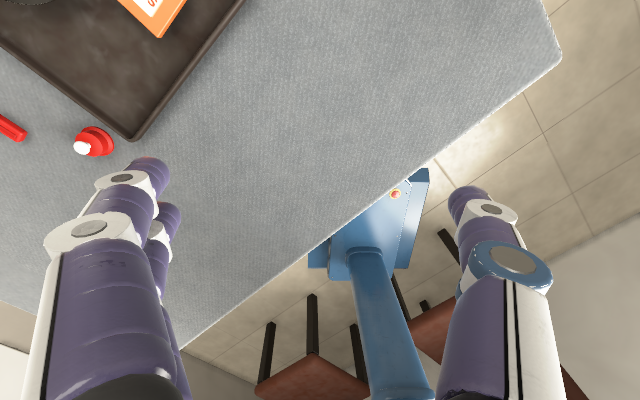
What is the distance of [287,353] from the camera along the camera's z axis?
2046 mm

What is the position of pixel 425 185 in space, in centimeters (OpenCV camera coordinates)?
(45.9, -6.3, 114.0)

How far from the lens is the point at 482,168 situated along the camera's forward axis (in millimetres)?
1326

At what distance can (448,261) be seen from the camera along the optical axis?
1.628 metres

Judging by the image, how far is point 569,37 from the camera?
3.463 feet

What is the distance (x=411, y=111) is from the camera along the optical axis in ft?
1.495

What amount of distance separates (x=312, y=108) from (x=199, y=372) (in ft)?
7.520

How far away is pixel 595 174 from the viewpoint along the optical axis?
1.364m

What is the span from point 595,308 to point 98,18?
7.120ft

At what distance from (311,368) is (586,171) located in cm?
174.8

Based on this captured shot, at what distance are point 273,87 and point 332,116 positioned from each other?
0.109 m

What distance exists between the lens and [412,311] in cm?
184.9

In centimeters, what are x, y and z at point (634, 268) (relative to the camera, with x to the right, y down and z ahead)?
(162.8, 35.5, 135.7)

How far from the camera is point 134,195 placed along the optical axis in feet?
0.284

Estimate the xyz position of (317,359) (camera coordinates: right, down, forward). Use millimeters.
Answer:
(-13, 823, 1353)

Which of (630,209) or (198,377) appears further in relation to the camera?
(198,377)

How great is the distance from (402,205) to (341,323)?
3.886 feet

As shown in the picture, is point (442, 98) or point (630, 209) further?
point (630, 209)

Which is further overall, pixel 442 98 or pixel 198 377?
pixel 198 377

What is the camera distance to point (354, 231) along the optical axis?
115.9cm

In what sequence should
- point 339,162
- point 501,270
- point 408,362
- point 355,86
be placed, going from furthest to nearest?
point 408,362, point 339,162, point 355,86, point 501,270

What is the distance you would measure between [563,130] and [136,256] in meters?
1.717

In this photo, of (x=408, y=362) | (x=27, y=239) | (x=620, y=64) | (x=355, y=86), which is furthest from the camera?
(x=620, y=64)
